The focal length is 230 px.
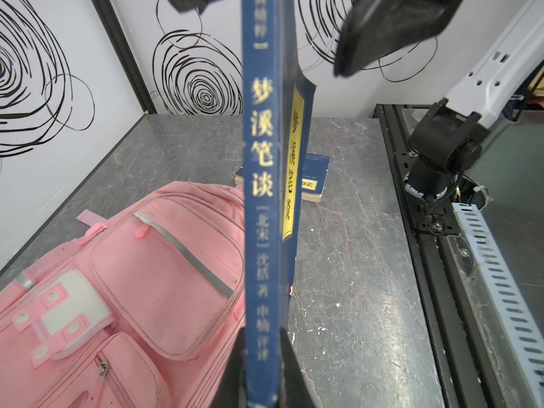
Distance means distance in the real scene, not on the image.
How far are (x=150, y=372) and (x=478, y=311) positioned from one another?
0.414m

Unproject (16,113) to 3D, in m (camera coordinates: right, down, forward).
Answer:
(-0.512, -0.170, 0.436)

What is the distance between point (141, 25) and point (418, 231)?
814 mm

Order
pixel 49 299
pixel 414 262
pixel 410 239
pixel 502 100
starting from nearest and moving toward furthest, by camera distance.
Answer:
1. pixel 49 299
2. pixel 502 100
3. pixel 414 262
4. pixel 410 239

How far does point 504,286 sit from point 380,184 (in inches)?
9.04

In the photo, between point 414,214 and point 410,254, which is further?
point 414,214

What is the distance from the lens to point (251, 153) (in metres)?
0.055

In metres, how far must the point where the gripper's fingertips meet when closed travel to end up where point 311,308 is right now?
0.261

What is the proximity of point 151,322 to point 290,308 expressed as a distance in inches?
7.23

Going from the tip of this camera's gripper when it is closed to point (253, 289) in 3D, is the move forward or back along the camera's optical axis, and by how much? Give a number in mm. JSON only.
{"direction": "back", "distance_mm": 37}

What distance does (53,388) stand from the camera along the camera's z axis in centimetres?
22.8

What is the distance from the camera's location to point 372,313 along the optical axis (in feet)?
1.059

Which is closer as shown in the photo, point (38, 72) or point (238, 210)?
point (238, 210)

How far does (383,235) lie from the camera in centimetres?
40.0

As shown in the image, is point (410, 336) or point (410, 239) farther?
point (410, 239)

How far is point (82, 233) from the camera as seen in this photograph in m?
0.440

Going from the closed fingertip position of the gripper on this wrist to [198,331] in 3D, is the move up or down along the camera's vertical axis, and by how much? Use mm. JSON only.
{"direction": "down", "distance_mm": 82}

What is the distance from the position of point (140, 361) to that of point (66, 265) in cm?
20.5

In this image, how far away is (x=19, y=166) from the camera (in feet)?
1.457

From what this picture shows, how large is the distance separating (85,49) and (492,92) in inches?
32.58

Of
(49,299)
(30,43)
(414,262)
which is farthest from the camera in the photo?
(30,43)

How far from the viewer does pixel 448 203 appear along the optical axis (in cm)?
42.4

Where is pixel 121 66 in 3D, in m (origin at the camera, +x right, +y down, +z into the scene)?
(-0.450, -0.382, 0.663)

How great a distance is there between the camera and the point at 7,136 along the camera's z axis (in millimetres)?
425

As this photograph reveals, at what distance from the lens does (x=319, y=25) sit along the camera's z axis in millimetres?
554

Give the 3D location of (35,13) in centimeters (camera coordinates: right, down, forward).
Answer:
(-49.0, -36.8, 45.5)

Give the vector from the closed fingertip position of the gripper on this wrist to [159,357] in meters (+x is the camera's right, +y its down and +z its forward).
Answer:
(-0.121, 0.108, 0.152)
